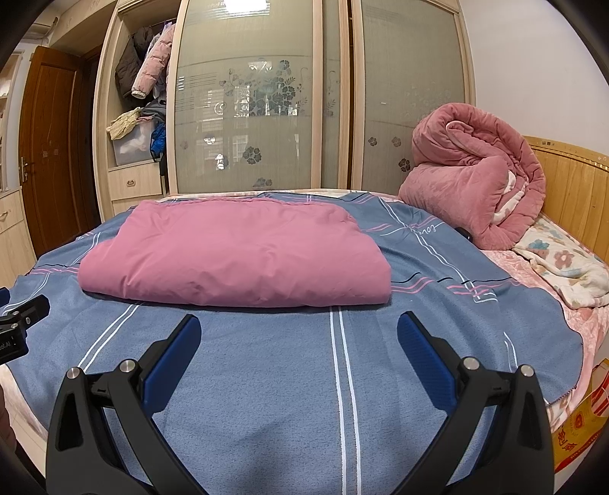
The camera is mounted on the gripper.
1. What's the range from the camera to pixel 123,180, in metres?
Around 1.107 metres.
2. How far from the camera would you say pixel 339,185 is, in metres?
Around 1.228 metres.
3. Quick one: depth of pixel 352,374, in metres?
Around 0.221 metres.
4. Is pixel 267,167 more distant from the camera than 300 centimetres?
No.
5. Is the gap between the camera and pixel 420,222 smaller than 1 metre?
Yes.
